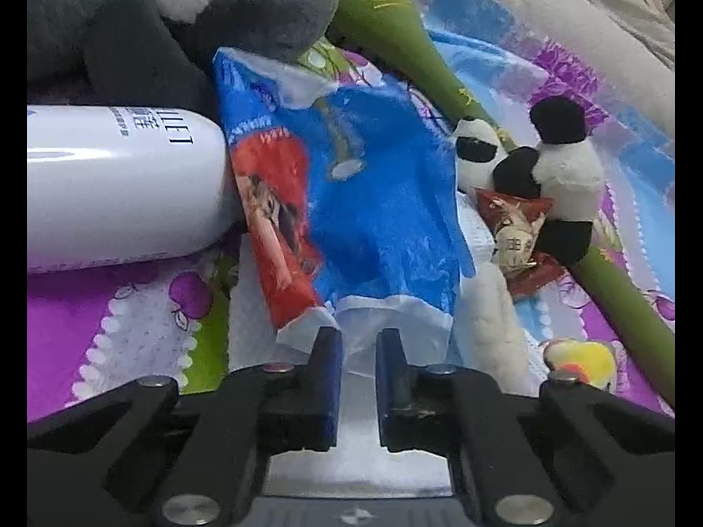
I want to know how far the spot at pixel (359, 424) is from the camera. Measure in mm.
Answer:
191
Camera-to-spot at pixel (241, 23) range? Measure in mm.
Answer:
242
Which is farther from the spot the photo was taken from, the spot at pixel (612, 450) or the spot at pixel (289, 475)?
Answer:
spot at pixel (289, 475)
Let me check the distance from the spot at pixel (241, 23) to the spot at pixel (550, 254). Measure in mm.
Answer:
217
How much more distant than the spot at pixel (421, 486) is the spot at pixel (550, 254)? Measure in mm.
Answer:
130
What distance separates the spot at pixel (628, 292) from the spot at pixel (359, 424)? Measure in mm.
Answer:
234
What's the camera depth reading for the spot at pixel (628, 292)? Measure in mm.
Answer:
339
